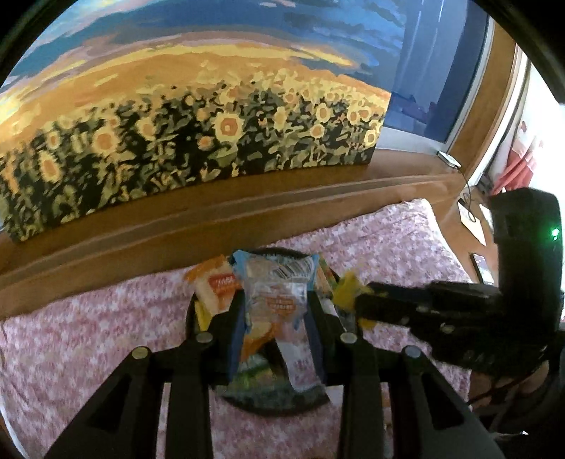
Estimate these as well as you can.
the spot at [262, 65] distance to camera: 14 cm
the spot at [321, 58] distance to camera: 15 cm
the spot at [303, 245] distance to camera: 25 cm
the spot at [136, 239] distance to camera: 16 cm
